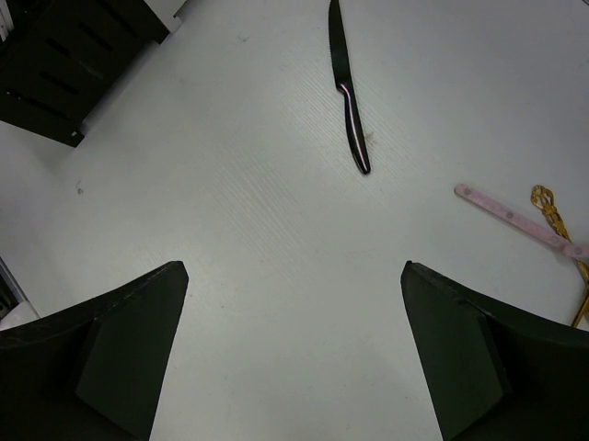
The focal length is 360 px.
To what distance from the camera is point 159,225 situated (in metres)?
0.427

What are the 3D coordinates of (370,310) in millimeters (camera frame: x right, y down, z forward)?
(83, 96, 379)

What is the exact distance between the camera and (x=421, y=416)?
14.25 inches

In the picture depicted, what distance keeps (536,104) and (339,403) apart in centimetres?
37.1

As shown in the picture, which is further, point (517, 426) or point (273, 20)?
point (273, 20)

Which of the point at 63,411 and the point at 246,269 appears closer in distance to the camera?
the point at 63,411

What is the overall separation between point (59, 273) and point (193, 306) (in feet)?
0.595

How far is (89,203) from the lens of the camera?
445 mm

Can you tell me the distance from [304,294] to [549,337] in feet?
1.083

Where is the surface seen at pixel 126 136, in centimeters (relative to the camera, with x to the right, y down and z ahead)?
(-20.3, -10.2, 44.4)

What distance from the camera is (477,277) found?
1.196ft

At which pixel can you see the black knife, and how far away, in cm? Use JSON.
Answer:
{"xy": [348, 92], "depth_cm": 39.8}

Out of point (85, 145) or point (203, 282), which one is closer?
point (203, 282)

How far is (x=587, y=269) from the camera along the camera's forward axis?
34.5 centimetres

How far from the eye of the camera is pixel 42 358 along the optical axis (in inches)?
2.62

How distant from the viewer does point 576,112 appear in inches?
14.23

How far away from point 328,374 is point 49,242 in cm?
37.4

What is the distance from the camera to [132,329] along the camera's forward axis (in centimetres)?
10.2
